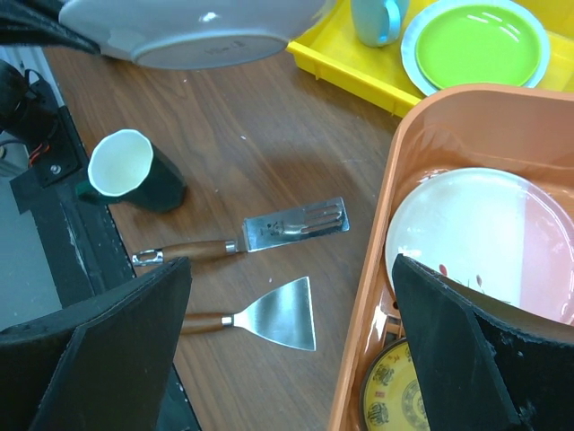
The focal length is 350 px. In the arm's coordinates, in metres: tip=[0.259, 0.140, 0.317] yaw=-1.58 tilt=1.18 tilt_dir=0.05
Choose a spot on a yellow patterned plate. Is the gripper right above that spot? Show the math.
Yellow patterned plate: pixel (391, 397)
Spot straight below the gripper: (328, 306)
Error right in the picture ≈ 0.065 m
Error up in the picture ≈ -0.095 m
Picture right, in the arm's axes = (cos(yaw), sin(yaw)) = (cos(-1.58), sin(-1.58)) = (-0.009, -1.000)
Picture up, in the arm's axes = (-sin(yaw), cos(yaw)) = (1.000, -0.009)
Move = error right × picture right + error up × picture up = 0.065 × (-0.009, -1.000) + (-0.095) × (1.000, -0.009) = (-0.096, -0.064) m
New position = tip + move = (0.259, 0.140) + (-0.096, -0.064) = (0.163, 0.076) m
Distance to move = √((-0.096)² + (-0.064)²) = 0.115 m
Lined up (within 0.02 m)? 0.115 ≥ 0.02, so no
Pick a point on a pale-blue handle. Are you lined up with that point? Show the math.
Pale-blue handle: pixel (395, 18)
Spot straight below the gripper: (328, 306)
Error right in the picture ≈ 0.095 m
Error up in the picture ≈ 0.334 m
Picture right, in the arm's axes = (cos(yaw), sin(yaw)) = (cos(-1.58), sin(-1.58)) = (-0.009, -1.000)
Picture up, in the arm's axes = (-sin(yaw), cos(yaw)) = (1.000, -0.009)
Move = error right × picture right + error up × picture up = 0.095 × (-0.009, -1.000) + 0.334 × (1.000, -0.009) = (0.333, -0.098) m
New position = tip + move = (0.259, 0.140) + (0.333, -0.098) = (0.592, 0.042) m
Distance to move = √(0.333² + (-0.098)²) = 0.347 m
Lined up (within 0.02 m)? 0.347 ≥ 0.02, so no
